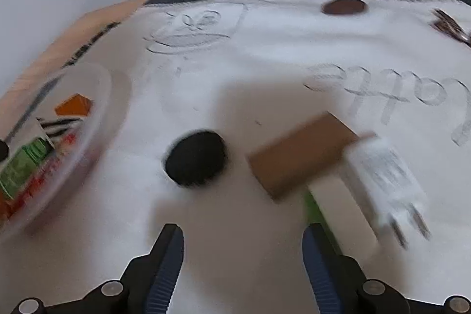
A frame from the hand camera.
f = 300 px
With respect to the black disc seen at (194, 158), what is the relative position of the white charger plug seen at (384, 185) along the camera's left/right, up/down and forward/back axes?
Right 3.8 inches / down 0.4 inches / back 2.2 inches
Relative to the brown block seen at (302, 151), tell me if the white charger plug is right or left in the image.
Right
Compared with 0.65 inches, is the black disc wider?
Yes
